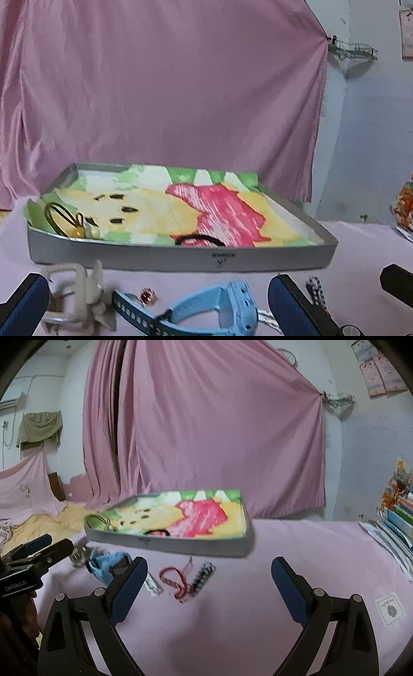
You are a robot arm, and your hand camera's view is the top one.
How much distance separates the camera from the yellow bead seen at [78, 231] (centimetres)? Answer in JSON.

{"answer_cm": 23.4}

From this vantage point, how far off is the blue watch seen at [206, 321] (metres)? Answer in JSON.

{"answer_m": 0.183}

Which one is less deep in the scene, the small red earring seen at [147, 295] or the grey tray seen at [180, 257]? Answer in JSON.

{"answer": "small red earring"}

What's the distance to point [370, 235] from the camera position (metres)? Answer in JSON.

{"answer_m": 0.447}

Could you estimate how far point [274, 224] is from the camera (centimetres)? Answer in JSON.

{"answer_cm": 39.7}

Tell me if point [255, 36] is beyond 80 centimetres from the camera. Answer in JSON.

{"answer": true}

